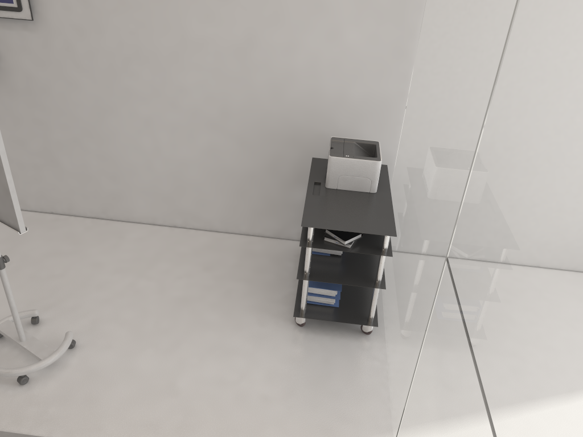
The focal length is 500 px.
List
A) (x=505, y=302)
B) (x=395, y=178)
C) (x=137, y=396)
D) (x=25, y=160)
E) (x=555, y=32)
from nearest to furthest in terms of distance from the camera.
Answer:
(x=555, y=32), (x=505, y=302), (x=137, y=396), (x=395, y=178), (x=25, y=160)

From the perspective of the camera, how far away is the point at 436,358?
2063mm

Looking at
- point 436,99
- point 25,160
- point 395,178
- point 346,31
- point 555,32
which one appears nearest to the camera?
point 555,32

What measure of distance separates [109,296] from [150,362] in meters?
0.73

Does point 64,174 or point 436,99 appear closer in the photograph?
point 436,99

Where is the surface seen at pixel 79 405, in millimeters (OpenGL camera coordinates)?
(-1195, -1054, -2846)

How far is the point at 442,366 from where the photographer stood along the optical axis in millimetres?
1956

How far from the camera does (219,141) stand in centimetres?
398

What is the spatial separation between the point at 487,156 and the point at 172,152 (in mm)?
2887

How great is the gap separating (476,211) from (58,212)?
3.86 metres

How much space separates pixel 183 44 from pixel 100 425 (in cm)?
254

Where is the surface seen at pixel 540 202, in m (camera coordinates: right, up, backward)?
(0.61, 0.04, -1.24)

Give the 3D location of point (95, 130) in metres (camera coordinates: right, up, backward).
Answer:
(-1.57, 0.71, -4.04)

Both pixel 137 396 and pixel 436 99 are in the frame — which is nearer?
pixel 436 99

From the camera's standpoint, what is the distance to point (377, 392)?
3.05m

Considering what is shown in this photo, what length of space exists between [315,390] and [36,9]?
3237mm

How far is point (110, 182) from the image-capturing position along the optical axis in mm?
4279

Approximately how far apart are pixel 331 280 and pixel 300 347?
51 cm

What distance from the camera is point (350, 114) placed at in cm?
375

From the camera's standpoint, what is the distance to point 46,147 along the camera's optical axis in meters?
4.16

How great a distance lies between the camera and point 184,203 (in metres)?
4.31

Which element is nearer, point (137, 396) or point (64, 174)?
point (137, 396)

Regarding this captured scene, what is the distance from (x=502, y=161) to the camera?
1540 millimetres
